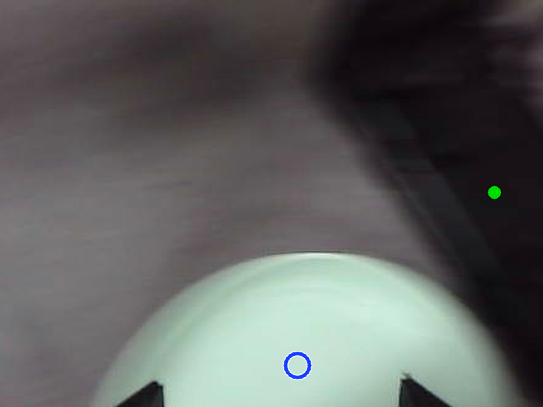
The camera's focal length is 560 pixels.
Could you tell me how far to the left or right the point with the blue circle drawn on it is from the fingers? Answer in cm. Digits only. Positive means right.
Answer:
0.8
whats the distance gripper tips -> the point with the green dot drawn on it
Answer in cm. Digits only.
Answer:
24.9
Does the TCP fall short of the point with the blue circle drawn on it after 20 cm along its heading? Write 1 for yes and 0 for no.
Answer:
0
